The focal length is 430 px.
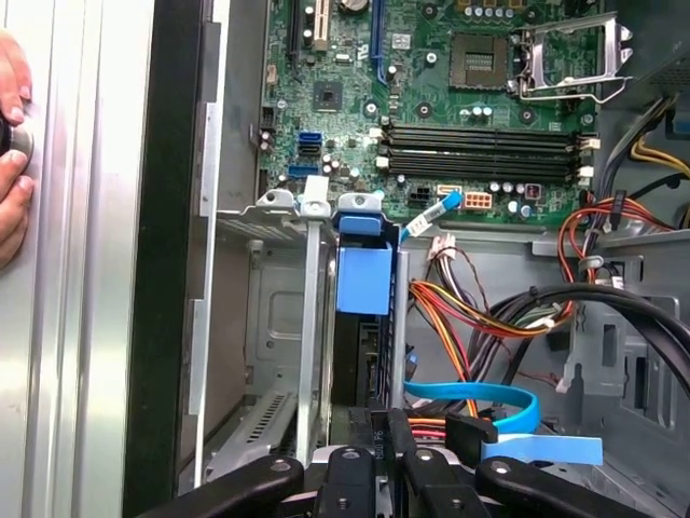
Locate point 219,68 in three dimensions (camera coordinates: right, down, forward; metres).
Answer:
(-0.049, -0.077, 0.166)

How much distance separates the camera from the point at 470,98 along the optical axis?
31.2 centimetres

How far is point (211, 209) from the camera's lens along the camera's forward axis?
0.541 feet

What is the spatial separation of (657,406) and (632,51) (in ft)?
0.796

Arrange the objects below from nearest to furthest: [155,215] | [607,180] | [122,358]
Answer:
[155,215] < [607,180] < [122,358]

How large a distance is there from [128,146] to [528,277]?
32.9 centimetres

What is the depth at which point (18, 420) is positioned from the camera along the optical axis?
1.103 ft

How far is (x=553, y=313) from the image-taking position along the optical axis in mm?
293

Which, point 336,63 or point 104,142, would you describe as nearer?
point 336,63

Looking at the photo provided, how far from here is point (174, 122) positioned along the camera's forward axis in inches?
6.28

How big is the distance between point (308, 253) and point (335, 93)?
0.185 m

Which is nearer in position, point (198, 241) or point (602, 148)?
point (198, 241)

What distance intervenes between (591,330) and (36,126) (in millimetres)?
438

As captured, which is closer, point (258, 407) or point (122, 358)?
point (258, 407)

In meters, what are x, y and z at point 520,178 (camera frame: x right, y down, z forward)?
(0.125, -0.062, 0.303)

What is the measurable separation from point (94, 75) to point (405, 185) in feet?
0.872

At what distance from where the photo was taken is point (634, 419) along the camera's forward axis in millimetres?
253

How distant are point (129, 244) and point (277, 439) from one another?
0.209 m

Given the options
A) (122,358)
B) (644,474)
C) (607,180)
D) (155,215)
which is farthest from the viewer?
(122,358)

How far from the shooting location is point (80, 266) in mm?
338

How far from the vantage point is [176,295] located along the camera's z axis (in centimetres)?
15.8

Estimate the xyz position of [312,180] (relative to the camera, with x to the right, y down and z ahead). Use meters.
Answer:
(-0.020, -0.051, 0.261)

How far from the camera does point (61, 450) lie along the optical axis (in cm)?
33.6
